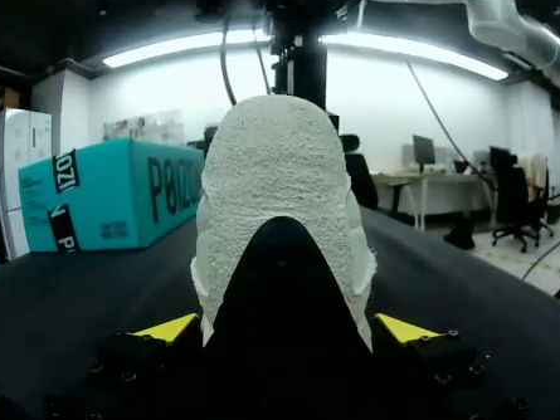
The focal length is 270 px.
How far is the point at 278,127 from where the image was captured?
102 mm

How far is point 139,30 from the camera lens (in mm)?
2381

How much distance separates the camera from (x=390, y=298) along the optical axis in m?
0.174

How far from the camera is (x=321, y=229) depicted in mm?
97

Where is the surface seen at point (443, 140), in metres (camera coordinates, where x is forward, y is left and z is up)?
(3.260, -2.370, 1.051)

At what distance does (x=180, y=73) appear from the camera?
9.792 ft

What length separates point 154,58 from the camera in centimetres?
293.2

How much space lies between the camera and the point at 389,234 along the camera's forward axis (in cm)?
34.7

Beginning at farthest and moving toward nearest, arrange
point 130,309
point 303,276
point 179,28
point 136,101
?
point 136,101 > point 179,28 > point 130,309 > point 303,276

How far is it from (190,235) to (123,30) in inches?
137.76

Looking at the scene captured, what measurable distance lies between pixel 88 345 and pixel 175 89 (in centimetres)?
354.6

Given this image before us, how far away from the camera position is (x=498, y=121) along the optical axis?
10.588ft

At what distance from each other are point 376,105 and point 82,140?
4.053 meters

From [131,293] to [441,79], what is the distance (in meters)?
4.387

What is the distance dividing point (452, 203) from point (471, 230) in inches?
53.41

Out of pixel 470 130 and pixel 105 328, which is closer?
pixel 105 328

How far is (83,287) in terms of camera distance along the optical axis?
0.209m

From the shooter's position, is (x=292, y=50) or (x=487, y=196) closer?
(x=292, y=50)

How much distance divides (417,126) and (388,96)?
0.585 meters

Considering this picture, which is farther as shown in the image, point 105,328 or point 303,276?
point 105,328

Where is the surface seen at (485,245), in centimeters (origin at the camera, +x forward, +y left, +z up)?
(225.2, -223.5, -36.3)

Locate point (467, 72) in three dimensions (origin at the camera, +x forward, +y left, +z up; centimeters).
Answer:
(310.4, -301.9, 230.9)

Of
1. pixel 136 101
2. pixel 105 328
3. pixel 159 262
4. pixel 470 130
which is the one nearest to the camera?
pixel 105 328
